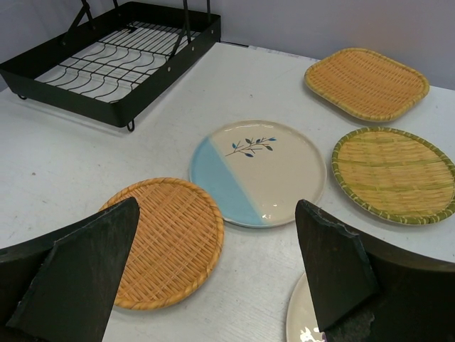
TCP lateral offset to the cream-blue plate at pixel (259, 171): right: 2.1 inches
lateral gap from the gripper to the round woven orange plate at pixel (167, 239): left: 2.9 inches
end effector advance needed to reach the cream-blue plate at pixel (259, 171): 7.6 inches
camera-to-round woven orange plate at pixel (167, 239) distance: 14.3 inches
